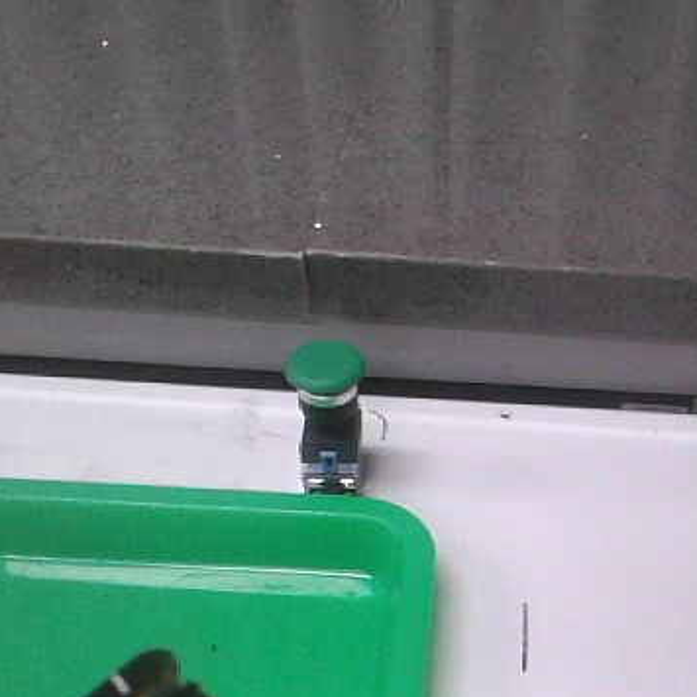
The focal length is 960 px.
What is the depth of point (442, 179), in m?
0.56
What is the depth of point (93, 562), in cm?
45.7
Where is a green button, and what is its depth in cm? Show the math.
Pixel: (322, 368)
Edge pixels: (285, 369), (364, 369)
Size in the image = 364 - 285 = 79 px
Physical size ~ 3.7 cm
Distance from the camera = focal length * physical size / size in the image = 960 * 3.7 / 79 = 45.0 cm
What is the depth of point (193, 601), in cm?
44.1
